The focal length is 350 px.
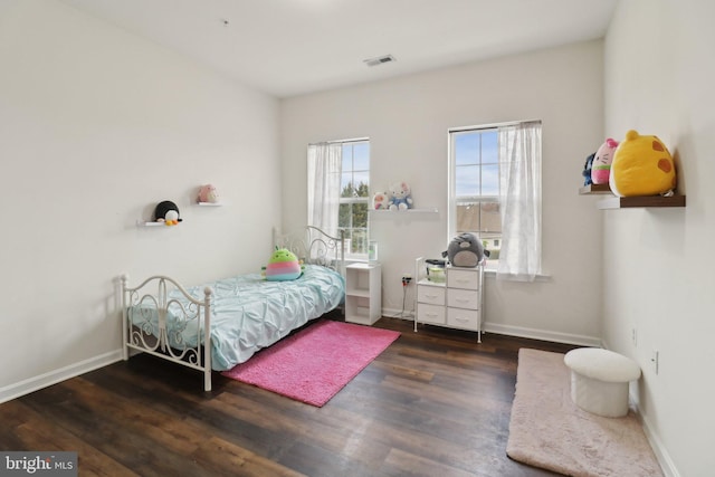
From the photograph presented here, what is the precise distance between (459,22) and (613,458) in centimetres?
303

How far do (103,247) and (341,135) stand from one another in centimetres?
269

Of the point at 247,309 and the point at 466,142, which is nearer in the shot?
the point at 247,309

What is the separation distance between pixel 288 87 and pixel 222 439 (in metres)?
3.74

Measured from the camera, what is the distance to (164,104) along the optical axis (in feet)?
10.6

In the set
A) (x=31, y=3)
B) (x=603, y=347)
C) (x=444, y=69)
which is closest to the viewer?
(x=31, y=3)

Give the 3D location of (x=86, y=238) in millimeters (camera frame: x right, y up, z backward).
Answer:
(-2054, 0, -2678)

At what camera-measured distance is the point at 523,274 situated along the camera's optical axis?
3.36 metres

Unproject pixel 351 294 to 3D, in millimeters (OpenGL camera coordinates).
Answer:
(-68, -619, -3910)

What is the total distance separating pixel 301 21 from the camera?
2.82m

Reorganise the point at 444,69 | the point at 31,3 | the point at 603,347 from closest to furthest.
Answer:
the point at 31,3 < the point at 603,347 < the point at 444,69

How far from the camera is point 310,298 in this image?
345 cm

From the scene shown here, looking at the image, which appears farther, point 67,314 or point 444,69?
point 444,69

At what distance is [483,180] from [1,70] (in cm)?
384

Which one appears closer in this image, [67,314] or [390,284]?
[67,314]

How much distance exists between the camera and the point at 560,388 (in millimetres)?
2373

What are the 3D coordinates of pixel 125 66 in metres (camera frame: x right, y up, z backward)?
(-1.91, 1.42, -2.91)

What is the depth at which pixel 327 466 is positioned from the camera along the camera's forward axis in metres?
1.68

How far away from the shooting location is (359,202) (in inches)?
169

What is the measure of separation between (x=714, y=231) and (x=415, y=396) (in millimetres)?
1752

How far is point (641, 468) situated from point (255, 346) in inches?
93.9

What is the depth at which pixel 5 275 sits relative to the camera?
7.47 feet

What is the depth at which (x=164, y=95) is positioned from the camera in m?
3.23
